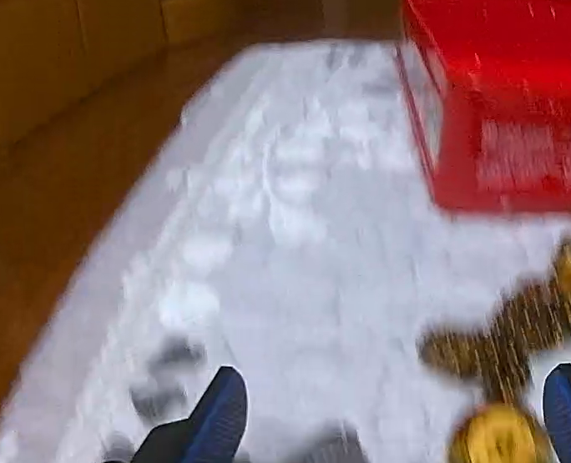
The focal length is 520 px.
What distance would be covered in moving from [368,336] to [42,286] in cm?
98.9

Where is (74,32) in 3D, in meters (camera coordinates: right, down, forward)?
(-0.678, -0.601, 1.413)

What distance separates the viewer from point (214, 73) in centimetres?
170.0

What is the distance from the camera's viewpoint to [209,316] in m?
0.197

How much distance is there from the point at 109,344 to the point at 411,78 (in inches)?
9.38

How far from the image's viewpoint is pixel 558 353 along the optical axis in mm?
163

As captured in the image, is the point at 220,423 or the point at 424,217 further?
the point at 424,217

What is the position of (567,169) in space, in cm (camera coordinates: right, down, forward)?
(12.7, -2.9, 20.7)

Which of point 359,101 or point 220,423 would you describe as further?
point 359,101

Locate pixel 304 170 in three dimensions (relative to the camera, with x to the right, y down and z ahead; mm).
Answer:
(10, -32, 274)

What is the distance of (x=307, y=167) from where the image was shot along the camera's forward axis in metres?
0.276

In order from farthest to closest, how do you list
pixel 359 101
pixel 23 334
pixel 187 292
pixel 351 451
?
1. pixel 23 334
2. pixel 359 101
3. pixel 187 292
4. pixel 351 451

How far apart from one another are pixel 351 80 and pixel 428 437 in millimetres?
283

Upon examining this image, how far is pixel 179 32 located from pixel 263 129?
5.576ft

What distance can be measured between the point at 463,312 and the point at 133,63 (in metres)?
1.730

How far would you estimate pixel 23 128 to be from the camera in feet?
4.493

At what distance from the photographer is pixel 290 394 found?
16.6 centimetres

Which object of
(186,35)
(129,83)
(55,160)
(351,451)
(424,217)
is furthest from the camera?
(186,35)

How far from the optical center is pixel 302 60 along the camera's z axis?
1.339 ft

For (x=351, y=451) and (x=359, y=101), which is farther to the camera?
(x=359, y=101)

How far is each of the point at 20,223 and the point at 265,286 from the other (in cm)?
116.8

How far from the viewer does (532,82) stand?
0.363 meters

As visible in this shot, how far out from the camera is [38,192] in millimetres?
1259
